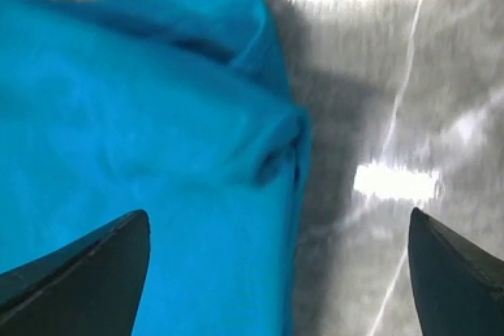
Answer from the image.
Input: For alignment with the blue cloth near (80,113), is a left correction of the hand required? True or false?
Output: true
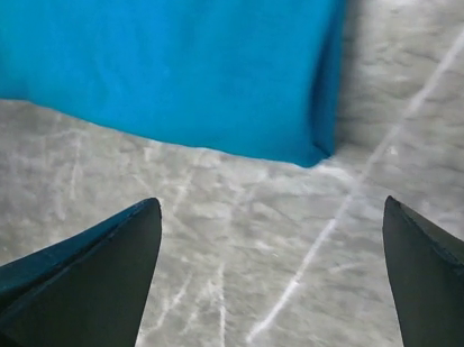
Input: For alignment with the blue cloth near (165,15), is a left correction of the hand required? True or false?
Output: true
